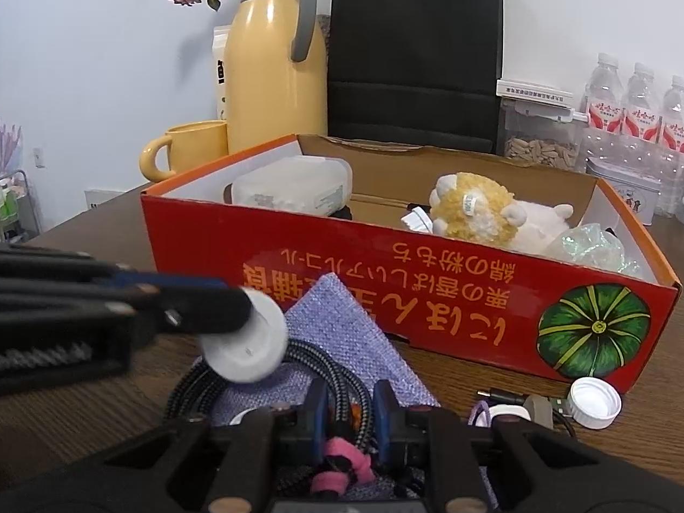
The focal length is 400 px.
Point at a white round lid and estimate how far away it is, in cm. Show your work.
Position in the image: (245, 355)
Edge pixels: (218, 374), (279, 307)
Span in the image = sqrt((279 - 218)^2 + (374 - 307)^2) = 91 px
Actual span: about 3.9 cm
Depth = focal length * actual span / span in the image = 400 * 3.9 / 91 = 17.1 cm
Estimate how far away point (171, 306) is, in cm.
12.1
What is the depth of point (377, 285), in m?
0.207
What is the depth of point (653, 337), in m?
0.159
